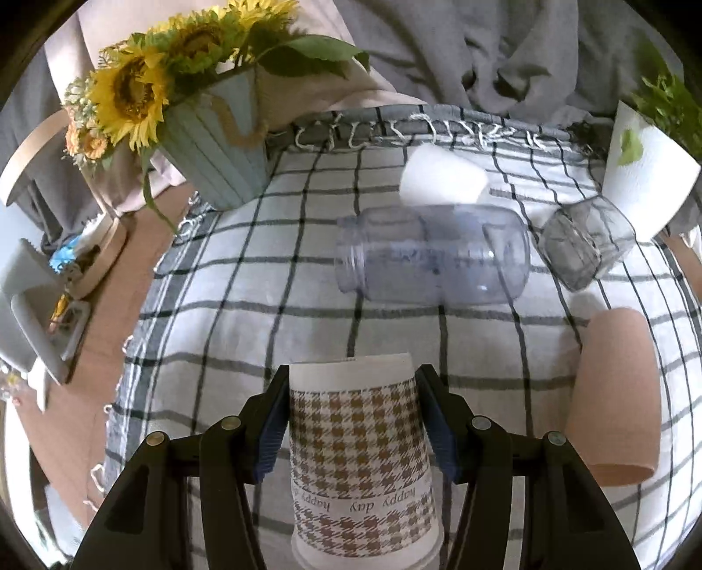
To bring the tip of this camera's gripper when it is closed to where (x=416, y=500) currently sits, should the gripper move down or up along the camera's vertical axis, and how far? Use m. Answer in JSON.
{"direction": "down", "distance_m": 0.036}

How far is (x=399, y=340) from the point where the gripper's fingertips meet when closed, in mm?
61

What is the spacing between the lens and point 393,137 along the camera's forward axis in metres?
0.328

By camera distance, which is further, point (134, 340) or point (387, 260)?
point (134, 340)

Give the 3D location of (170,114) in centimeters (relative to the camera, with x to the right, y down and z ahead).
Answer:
(-16.6, -16.9, 15.7)

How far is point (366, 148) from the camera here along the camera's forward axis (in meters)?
0.332

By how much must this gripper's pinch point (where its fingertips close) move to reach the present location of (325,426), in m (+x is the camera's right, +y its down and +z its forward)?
(-0.011, 0.005, -0.046)

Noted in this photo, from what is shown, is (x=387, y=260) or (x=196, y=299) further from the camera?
(x=196, y=299)

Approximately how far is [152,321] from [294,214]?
0.634ft

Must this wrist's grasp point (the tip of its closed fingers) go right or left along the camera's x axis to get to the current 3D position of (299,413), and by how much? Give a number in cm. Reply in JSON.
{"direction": "left", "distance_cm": 2.1}

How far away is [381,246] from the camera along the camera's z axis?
0.512ft

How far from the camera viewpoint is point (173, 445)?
0.209ft

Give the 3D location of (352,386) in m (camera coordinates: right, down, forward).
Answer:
(-0.001, 0.029, 0.088)

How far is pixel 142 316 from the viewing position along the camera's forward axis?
0.233 m

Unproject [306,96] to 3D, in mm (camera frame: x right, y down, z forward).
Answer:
(-69, -293, 301)

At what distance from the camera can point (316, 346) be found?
0.189 meters

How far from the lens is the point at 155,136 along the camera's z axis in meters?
0.134

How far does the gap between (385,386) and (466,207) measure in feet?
0.419

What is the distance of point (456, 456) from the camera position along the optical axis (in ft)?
0.213

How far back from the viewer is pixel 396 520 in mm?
72

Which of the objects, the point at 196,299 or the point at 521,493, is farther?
the point at 196,299

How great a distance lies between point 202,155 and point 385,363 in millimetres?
279

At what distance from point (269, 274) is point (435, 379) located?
0.179 m

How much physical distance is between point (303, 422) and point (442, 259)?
0.115m

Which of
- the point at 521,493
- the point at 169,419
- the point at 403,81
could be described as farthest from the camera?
the point at 403,81

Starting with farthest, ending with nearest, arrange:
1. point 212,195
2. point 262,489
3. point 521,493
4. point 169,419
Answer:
point 212,195, point 169,419, point 262,489, point 521,493

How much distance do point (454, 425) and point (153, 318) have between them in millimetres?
288
